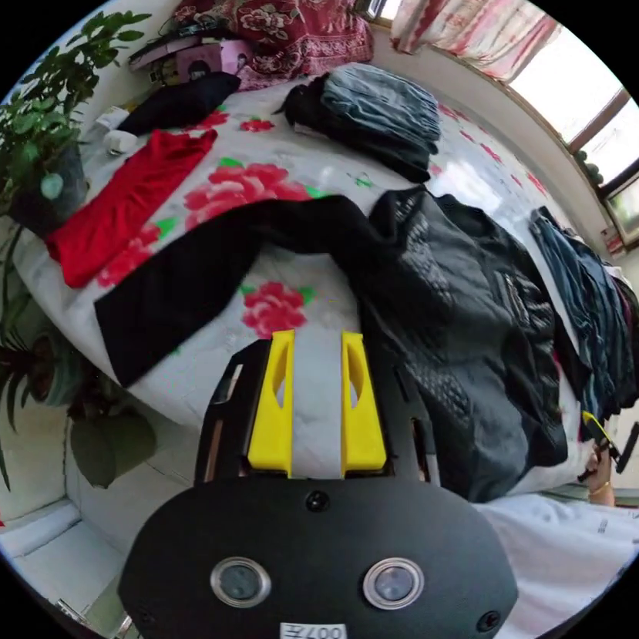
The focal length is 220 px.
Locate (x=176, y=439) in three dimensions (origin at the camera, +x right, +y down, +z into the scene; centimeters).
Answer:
(-74.8, 60.7, 86.4)

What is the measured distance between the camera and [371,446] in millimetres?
62

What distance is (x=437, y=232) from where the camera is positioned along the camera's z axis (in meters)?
0.34

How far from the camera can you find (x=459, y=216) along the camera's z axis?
40.7 centimetres

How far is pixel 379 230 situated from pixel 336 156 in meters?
0.23

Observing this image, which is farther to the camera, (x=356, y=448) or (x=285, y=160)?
(x=285, y=160)

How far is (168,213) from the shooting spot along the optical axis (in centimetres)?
29.2

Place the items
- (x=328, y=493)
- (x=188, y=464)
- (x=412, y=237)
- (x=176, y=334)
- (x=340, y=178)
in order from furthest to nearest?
(x=188, y=464), (x=340, y=178), (x=412, y=237), (x=176, y=334), (x=328, y=493)

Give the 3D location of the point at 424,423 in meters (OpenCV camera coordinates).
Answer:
(0.039, 0.038, 0.069)

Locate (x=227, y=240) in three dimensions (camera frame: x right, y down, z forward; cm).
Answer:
(-12.8, -11.0, 27.7)

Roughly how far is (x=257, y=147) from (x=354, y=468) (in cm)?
53.4

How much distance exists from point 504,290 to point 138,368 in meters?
0.66

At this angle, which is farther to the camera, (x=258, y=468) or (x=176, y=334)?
(x=176, y=334)

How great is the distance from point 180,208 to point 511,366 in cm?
64.8

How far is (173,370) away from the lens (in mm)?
226

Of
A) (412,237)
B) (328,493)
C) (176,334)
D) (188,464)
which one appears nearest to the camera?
(328,493)

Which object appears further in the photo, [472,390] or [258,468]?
[472,390]

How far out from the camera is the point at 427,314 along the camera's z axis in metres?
0.28

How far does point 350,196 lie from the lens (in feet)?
1.19

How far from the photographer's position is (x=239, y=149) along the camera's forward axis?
358 millimetres

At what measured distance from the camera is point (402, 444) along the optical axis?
6.2 cm

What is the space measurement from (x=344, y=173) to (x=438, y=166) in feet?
1.16

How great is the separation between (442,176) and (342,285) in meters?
0.51
